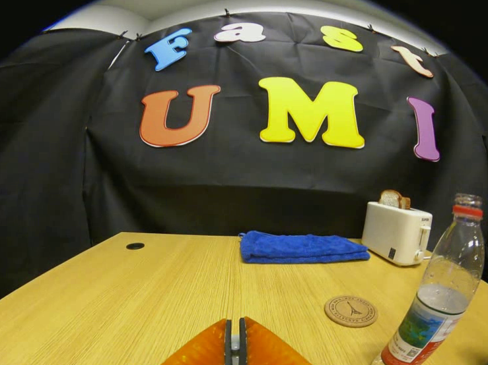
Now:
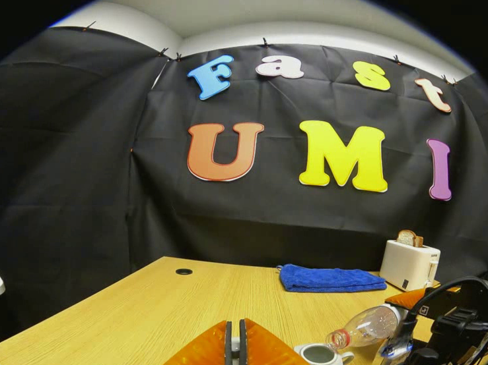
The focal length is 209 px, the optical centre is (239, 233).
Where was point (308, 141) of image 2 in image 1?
[268, 97]
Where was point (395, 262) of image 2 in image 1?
[379, 227]
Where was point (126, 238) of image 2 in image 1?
[86, 218]
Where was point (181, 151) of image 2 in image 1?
[134, 122]
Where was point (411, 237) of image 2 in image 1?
[396, 198]
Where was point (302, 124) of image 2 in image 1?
[261, 81]
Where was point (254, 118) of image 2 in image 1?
[210, 81]
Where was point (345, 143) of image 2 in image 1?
[312, 97]
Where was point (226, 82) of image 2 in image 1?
[182, 51]
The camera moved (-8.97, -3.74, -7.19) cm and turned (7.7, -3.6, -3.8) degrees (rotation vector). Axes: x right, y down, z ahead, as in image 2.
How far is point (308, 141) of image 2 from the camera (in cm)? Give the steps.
Match in image 1: (268, 97)
Lens distortion: too large to triangulate
Depth by eye ≈ 67.8 cm
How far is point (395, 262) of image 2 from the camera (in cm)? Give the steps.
Match in image 1: (379, 227)
Lens distortion: too large to triangulate
Depth by eye ≈ 53.1 cm
